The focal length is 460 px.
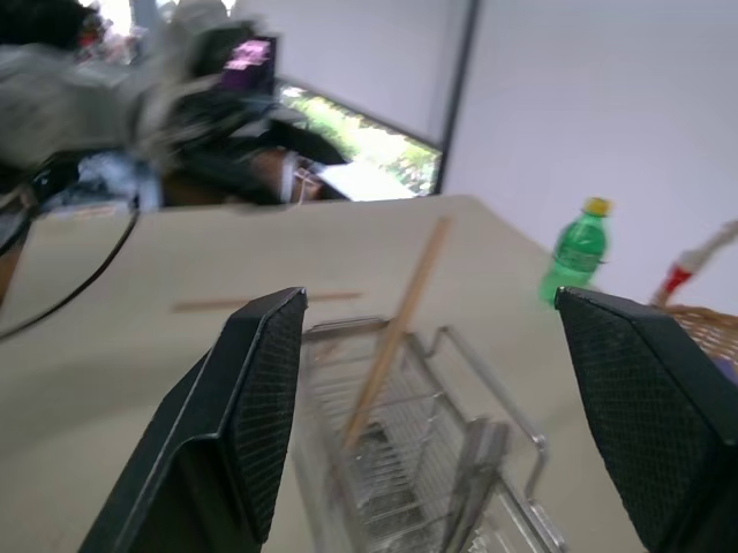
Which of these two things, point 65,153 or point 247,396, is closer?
point 247,396

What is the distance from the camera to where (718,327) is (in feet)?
1.595

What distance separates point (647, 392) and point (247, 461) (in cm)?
6.0

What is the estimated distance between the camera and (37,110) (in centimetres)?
25.8

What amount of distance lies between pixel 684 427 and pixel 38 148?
326 mm

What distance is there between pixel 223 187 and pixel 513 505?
0.228 metres

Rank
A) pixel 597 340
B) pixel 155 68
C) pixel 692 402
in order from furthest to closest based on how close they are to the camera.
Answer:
pixel 155 68, pixel 597 340, pixel 692 402

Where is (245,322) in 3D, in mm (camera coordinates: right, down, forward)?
(-20, 8, 77)

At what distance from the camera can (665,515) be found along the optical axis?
64mm

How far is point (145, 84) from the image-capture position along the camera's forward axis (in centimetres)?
26.1

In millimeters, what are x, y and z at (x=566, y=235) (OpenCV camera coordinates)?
(272, -53, 604)

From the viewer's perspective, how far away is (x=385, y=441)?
375 millimetres

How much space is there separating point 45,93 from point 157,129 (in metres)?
0.067

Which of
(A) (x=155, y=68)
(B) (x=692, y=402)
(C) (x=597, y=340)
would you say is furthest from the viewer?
(A) (x=155, y=68)

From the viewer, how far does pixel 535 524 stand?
206mm

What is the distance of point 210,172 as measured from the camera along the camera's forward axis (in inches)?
10.29

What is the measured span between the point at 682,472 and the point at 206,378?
0.067 m

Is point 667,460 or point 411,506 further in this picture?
point 411,506

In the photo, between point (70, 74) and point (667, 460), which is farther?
point (70, 74)

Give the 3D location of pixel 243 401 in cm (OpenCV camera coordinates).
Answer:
(-1.7, 1.8, 6.3)

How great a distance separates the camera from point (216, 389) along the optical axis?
6.3 cm

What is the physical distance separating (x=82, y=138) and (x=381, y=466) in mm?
311

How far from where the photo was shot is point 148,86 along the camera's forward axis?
0.260 metres
